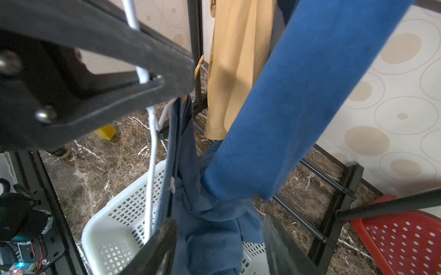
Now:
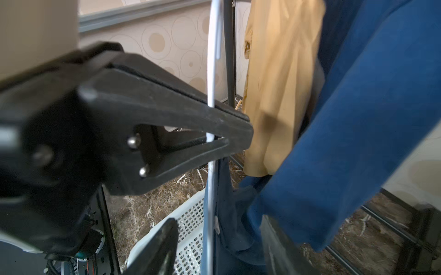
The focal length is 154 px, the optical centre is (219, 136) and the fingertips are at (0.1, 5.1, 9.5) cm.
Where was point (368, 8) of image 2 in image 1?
out of view
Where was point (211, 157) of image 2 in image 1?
[145, 100]
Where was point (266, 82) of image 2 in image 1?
[225, 35]
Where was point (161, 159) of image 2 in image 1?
[78, 104]
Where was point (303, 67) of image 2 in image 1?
[262, 12]
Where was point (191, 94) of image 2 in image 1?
[103, 7]
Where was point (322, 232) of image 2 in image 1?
[269, 181]
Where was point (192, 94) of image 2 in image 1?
[104, 7]
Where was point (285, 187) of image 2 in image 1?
[237, 140]
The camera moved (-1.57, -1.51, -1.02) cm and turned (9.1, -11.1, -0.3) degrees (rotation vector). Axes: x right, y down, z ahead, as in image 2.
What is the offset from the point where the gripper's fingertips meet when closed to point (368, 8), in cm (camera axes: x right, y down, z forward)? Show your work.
Match in image 1: out of view, so can't triangulate
Estimated depth: about 10.7 cm
Right of the camera: about 10.4 cm
Down from the camera: about -8.3 cm
From the fingertips = (right, down, depth) - fingertips = (10.4, -8.3, 10.7) - (0.1, 5.1, 9.5) = (10.3, -13.4, 1.2) cm
Between the fingers? no
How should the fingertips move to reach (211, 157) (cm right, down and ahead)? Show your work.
Match in image 1: (145, 100)
Lens distortion: small
With the camera's turn undone = (145, 100) rotated by (-9.1, 11.1, 0.3) degrees = (180, 126)
Shift in x = 180 - 211 = -31 px
Pixels from centre = 180 - 219 = -39 px
Depth = (focal length * move right - pixels from centre * move ahead) / shift = (154 * (-1.57) - (-39) * (-1.02)) / (-31) = (-241.78 - 39.78) / (-31) = -281.56 / (-31) = 9.1 cm
Right of the camera = (x - centre x) * depth / focal length = (211 - 219) * 9.1 / 154 = -0.5 cm
Down from the camera = (y - centre y) * depth / focal length = (157 - 136) * 9.1 / 154 = 1.2 cm
From the fingertips = (right, down, depth) - fingertips = (-0.5, 1.2, 9.1) - (0.1, 5.1, 9.5) = (-0.6, -3.9, -0.4) cm
Between the fingers? no
